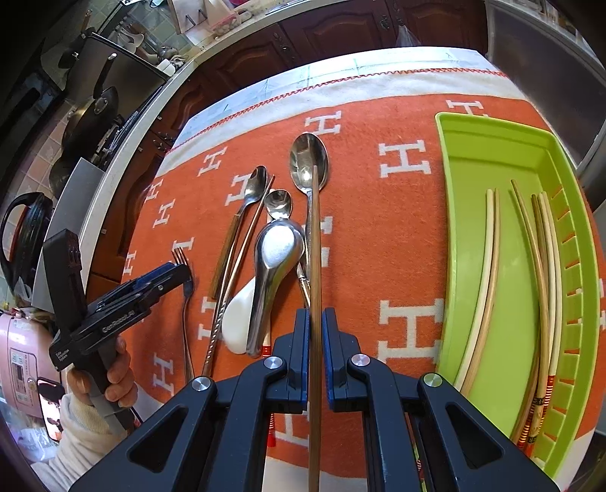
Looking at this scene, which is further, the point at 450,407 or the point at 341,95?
the point at 341,95

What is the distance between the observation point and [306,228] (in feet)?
0.635

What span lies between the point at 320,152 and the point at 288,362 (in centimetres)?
18.6

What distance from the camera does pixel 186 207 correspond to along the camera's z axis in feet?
0.952

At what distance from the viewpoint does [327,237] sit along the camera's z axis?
0.628ft

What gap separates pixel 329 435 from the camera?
0.137 m

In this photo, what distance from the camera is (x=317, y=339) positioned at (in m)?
0.117

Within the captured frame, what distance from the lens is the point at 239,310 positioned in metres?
0.180

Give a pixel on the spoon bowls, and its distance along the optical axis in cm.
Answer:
(308,161), 20.3 cm

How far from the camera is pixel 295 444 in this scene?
0.467 feet

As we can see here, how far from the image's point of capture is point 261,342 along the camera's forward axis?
0.177 m

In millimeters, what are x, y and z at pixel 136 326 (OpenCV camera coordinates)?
(-260, 98, 263)

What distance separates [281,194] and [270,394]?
18.2 centimetres

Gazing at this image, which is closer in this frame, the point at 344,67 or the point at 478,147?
the point at 478,147

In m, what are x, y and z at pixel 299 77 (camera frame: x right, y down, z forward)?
(-0.024, -0.323, 0.320)

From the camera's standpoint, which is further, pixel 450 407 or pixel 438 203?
pixel 438 203

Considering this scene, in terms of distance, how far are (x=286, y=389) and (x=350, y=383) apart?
2.2 centimetres

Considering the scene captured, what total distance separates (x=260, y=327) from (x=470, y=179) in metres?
0.212
